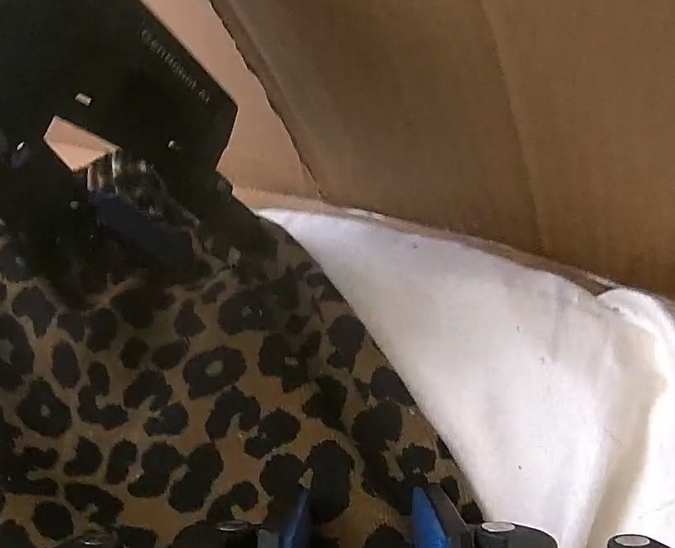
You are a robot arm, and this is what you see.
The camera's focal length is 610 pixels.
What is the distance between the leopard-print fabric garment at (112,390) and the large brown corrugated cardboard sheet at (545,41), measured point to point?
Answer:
roughly 183 millimetres
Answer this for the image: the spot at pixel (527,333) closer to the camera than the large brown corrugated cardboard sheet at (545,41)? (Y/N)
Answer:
N
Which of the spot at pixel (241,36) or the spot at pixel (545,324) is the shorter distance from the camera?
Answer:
the spot at pixel (545,324)
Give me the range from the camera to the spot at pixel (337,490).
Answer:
Roughly 168 millimetres from the viewpoint.
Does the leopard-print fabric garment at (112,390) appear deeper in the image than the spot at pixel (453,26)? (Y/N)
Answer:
Y
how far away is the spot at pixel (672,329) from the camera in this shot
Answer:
Roughly 171 millimetres.
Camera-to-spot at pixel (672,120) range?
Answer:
Looks like 153 millimetres.
